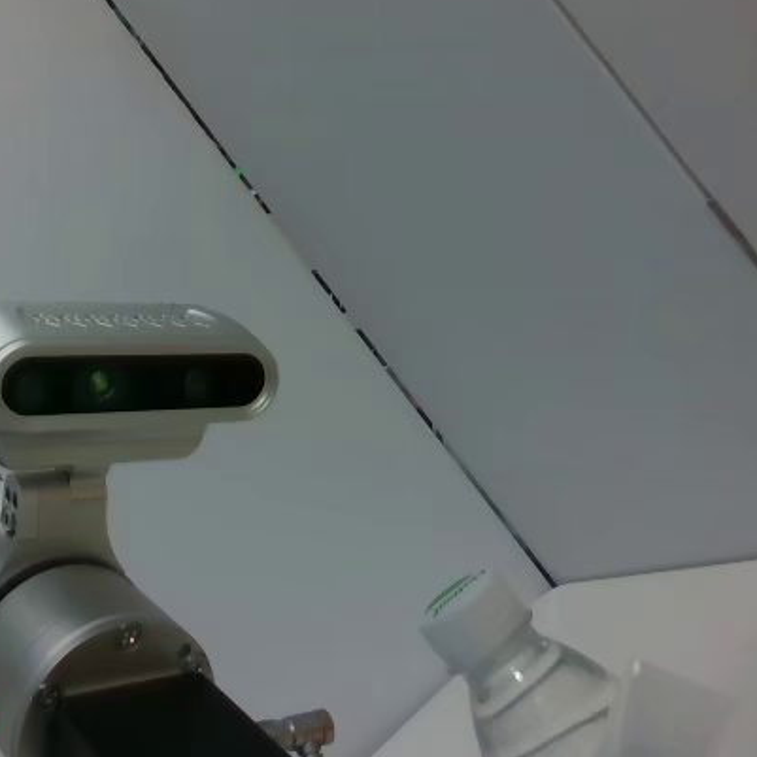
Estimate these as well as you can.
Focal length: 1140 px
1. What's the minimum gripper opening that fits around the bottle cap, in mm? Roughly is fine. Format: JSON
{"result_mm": 31}
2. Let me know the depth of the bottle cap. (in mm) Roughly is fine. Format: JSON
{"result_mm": 361}
